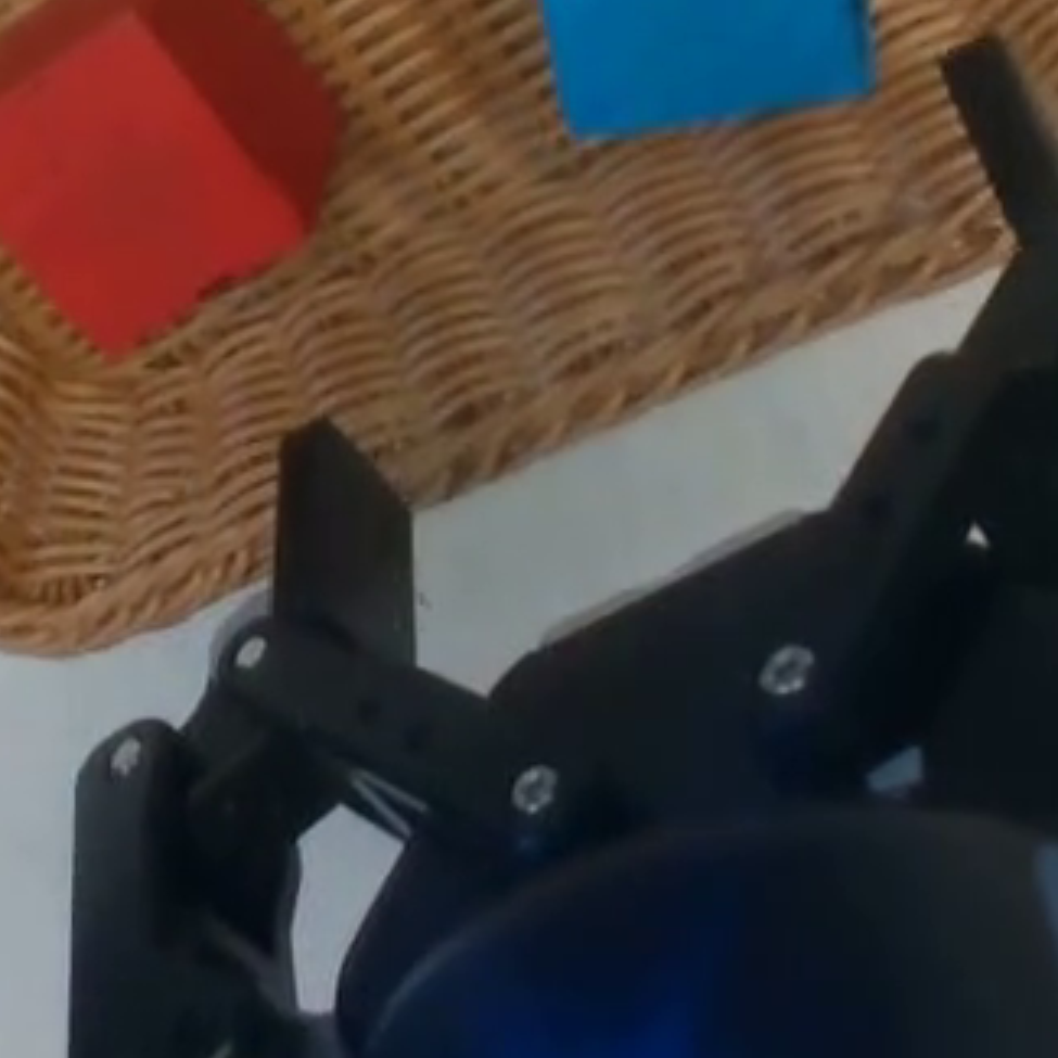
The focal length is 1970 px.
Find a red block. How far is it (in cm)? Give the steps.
Position in the image: (138, 138)
Opposite edges: (12, 248), (285, 37)
Span in pixels = sqrt((285 - 12)^2 + (248 - 37)^2) = 345 px
Physical span ≈ 6.4 cm
Distance = focal length * physical span / span in pixels = 1970 * 6.4 / 345 = 36.5 cm
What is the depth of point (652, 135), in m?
0.374
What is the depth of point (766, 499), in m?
0.441
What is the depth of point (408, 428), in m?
0.375
